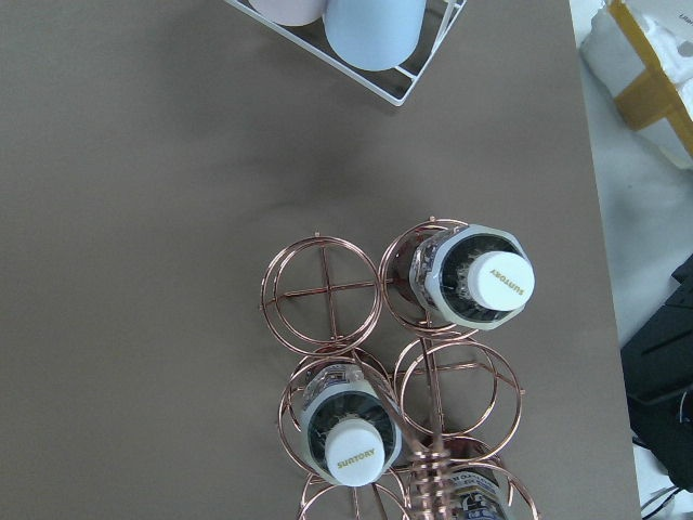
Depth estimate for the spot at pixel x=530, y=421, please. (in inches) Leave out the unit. 19.1
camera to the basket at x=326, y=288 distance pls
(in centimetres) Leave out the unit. 48.0
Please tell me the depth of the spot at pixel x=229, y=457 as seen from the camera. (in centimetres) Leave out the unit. 47.7
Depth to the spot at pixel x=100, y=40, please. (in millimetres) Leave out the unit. 478
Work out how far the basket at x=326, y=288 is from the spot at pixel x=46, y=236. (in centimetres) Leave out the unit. 26.9
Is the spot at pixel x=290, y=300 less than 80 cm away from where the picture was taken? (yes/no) Yes.
